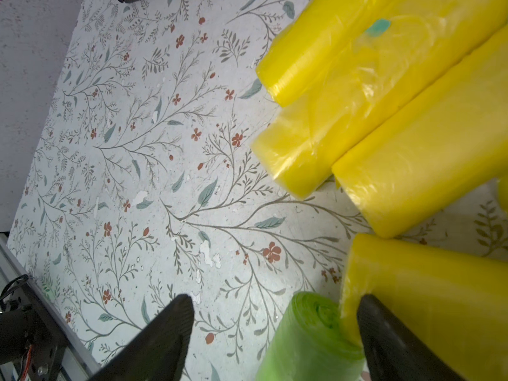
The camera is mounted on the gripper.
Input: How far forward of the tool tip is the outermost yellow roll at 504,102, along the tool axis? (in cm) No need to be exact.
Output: 3 cm.
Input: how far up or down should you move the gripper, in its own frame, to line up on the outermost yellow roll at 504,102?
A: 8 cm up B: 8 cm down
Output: A
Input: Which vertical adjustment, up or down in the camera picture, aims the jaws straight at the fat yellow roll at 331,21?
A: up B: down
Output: A
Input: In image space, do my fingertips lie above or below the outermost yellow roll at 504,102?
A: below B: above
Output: A
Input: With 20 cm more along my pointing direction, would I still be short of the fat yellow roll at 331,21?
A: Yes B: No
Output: B
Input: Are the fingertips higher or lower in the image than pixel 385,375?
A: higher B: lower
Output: A
